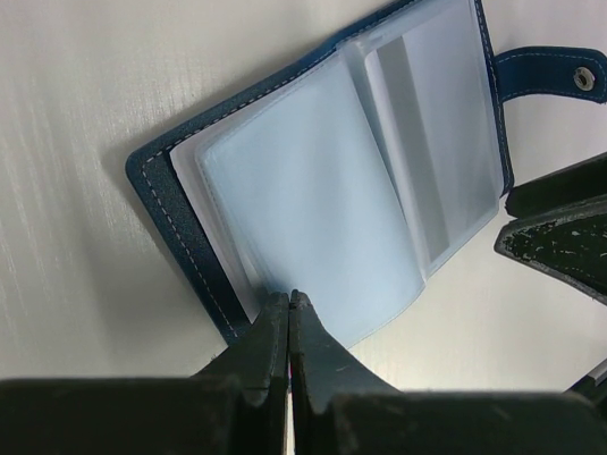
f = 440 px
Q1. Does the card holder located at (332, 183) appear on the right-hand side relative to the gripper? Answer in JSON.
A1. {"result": true}

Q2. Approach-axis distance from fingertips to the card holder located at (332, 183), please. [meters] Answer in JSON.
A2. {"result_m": 0.029}

